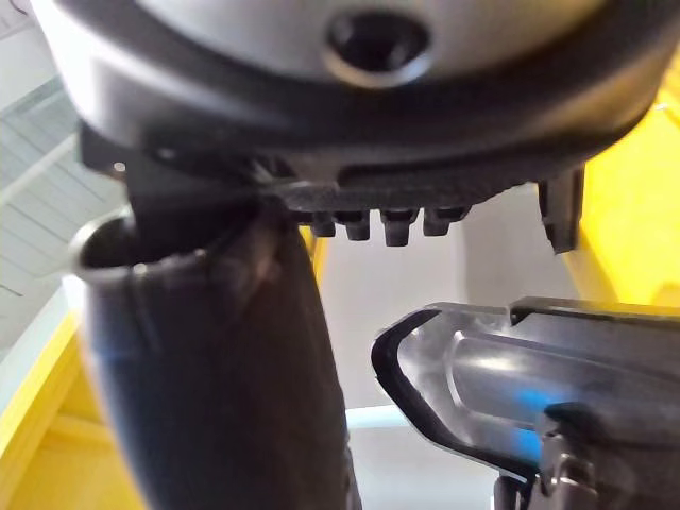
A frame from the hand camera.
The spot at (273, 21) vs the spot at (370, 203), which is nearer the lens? spot at (273, 21)
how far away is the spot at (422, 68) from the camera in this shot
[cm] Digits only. 4.5
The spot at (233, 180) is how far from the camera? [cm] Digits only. 5.6
